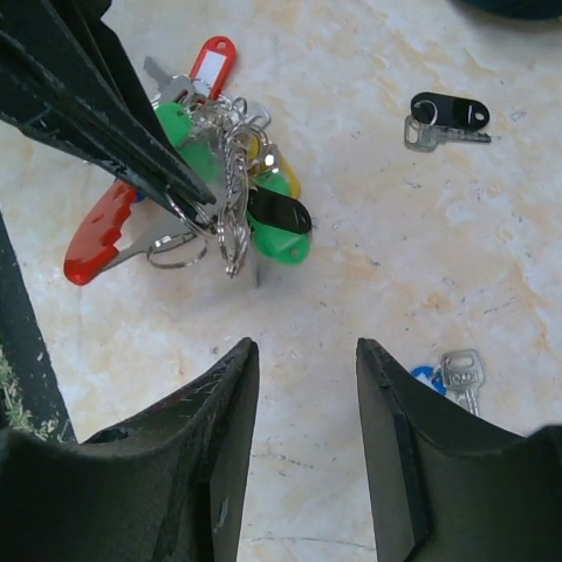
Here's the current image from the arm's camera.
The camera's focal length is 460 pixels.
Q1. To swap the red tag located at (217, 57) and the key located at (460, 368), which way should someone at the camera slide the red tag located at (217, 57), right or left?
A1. right

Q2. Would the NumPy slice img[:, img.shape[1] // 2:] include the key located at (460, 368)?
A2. yes

